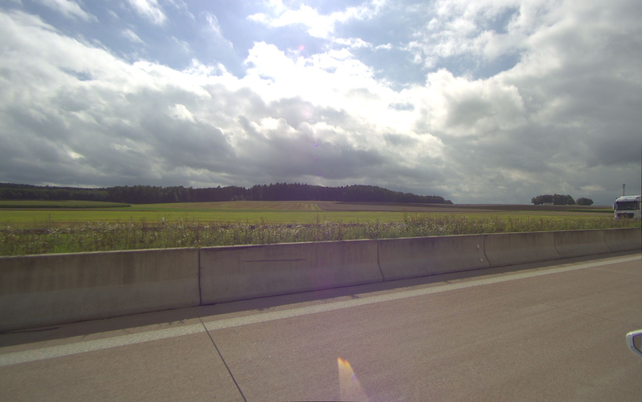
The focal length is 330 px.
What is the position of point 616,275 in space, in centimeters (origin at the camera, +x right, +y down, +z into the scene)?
(644, 153, 725)

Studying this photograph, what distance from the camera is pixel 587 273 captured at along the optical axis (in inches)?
295

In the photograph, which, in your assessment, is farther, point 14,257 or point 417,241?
point 417,241

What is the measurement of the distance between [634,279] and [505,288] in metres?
3.30

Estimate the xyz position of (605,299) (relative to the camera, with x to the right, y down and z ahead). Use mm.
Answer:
(4597, 1502, 5360)

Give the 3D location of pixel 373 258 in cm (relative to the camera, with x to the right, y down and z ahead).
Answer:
(103, 108, 677)

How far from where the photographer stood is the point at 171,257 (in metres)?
4.87

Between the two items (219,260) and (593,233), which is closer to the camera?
(219,260)

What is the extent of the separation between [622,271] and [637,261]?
88.3 inches

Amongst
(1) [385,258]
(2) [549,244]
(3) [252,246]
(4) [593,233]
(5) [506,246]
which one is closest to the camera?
(3) [252,246]

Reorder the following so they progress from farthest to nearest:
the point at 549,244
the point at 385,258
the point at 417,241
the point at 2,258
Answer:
the point at 549,244
the point at 417,241
the point at 385,258
the point at 2,258

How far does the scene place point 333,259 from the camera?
6265 millimetres

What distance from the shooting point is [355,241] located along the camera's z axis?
6.56m

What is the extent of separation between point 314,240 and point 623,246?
1348cm

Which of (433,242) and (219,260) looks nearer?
(219,260)

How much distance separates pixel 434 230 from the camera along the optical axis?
835cm

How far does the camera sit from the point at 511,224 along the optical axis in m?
9.72

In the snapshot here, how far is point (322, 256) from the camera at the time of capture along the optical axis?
6.14 m

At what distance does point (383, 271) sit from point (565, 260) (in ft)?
19.7

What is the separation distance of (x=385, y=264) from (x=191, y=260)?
3786 millimetres

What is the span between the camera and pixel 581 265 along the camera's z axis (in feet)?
27.7

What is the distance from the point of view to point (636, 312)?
4.76 m

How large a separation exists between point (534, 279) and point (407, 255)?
101 inches
